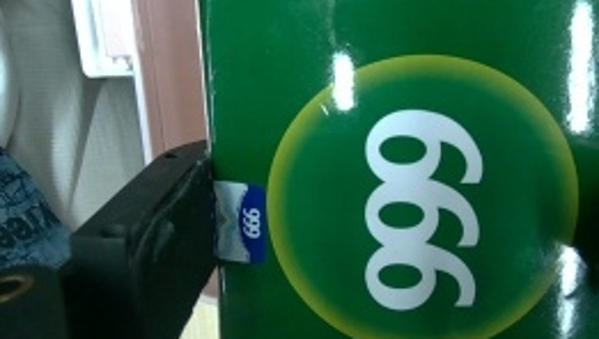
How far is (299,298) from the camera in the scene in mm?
92

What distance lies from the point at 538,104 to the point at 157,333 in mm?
67

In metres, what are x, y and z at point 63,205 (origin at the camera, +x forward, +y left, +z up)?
(0.409, 0.177, -0.026)

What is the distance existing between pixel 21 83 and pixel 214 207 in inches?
14.31

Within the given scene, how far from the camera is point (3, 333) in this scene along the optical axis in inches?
2.37

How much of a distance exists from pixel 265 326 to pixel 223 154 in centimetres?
3.3

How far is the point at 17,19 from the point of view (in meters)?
0.386

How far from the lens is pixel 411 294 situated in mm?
88

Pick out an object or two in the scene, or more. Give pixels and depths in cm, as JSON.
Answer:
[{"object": "green carton", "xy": [421, 191], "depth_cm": 8.2}]

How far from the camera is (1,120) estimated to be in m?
0.373

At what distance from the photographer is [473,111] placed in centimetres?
7.7

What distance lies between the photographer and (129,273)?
69mm

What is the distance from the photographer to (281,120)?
0.084m

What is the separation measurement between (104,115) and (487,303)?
15.08 inches

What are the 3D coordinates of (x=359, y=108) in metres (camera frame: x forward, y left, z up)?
(0.081, -0.010, 0.010)
